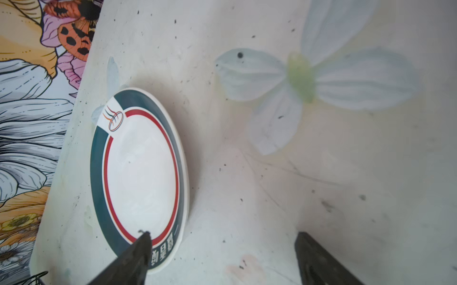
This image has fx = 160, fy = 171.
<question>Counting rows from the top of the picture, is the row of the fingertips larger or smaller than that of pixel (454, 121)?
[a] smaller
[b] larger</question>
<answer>[b]</answer>
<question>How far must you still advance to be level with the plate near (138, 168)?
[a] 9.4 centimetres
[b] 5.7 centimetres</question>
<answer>[a]</answer>
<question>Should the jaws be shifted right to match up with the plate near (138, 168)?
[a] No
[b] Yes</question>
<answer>[a]</answer>
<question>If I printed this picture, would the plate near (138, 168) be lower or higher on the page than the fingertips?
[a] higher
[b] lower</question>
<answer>[a]</answer>
